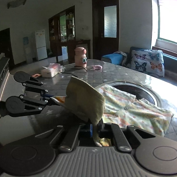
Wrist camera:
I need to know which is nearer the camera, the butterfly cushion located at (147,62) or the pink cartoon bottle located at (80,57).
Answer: The pink cartoon bottle
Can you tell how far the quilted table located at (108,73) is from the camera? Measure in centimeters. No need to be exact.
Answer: 62 cm
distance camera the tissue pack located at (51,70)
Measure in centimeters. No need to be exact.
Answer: 57 cm
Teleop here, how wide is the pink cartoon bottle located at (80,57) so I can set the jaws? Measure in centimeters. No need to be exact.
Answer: 9 cm
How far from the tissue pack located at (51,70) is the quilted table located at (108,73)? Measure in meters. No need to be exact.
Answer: 0.36 m
